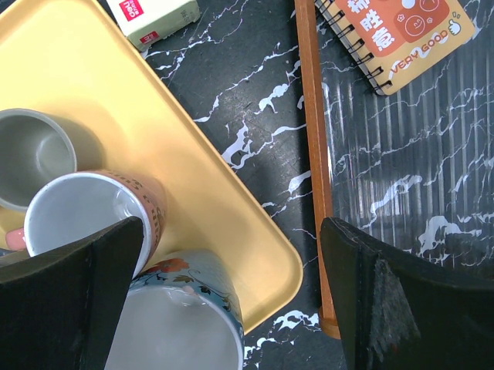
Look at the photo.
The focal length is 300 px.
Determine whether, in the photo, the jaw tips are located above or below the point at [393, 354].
above
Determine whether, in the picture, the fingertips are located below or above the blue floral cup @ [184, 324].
above
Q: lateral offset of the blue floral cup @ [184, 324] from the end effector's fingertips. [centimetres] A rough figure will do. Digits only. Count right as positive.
-4
